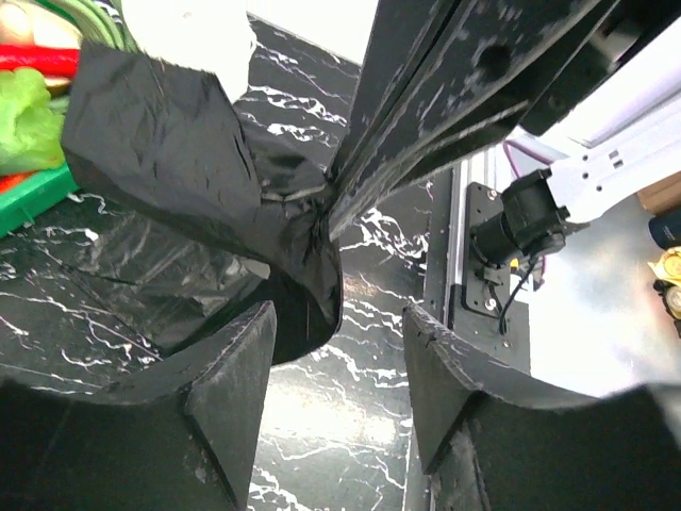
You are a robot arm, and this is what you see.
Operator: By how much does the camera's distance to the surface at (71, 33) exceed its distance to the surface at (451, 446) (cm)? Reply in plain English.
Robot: by 33.0 cm
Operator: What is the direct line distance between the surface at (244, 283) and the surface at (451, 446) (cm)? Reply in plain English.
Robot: Roughly 37.5 cm in a straight line.
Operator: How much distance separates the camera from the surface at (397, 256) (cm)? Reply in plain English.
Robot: I'd say 52.1 cm.
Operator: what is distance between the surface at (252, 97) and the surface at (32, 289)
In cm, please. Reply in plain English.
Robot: I'd say 32.8 cm.
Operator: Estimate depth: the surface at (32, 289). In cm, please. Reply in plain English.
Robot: Close to 36.4 cm.
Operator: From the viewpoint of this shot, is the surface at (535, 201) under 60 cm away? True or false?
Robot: True
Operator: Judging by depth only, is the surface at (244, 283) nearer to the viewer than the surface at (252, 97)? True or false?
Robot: True
